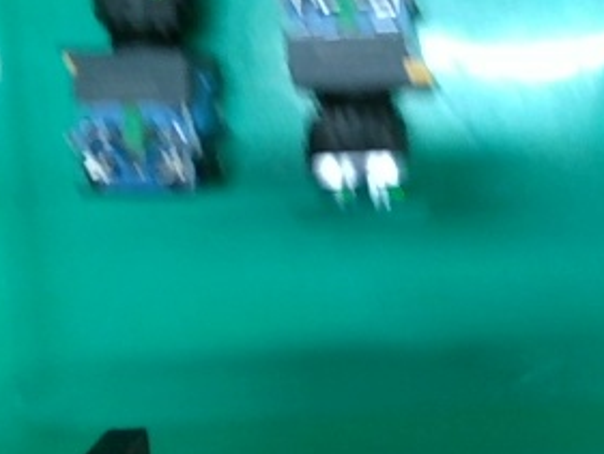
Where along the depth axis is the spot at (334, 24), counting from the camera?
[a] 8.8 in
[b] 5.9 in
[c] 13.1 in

[a] 8.8 in

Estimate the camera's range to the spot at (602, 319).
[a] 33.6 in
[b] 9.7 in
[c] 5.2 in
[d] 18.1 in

[b] 9.7 in

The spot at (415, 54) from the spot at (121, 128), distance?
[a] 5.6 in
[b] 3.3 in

[b] 3.3 in

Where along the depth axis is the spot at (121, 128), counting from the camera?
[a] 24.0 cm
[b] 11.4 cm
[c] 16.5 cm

[a] 24.0 cm

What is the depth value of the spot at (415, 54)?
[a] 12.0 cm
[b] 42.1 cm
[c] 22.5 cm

[c] 22.5 cm

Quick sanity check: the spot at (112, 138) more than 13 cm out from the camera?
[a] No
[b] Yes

[b] Yes

